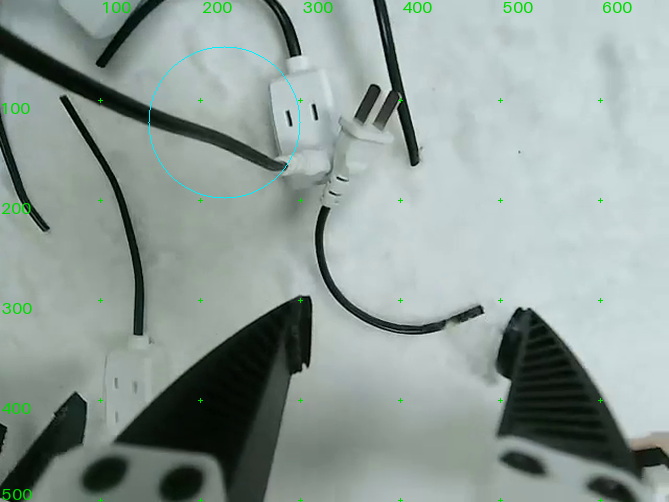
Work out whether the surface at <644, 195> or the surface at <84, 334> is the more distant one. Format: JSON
{"answer": "surface at <84, 334>"}
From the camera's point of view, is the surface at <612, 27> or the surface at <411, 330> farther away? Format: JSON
{"answer": "surface at <411, 330>"}
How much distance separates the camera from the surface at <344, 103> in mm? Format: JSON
{"answer_mm": 216}
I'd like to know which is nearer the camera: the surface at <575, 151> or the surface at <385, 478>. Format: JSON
{"answer": "surface at <575, 151>"}
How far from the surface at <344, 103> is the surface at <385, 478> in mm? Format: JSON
{"answer_mm": 202}
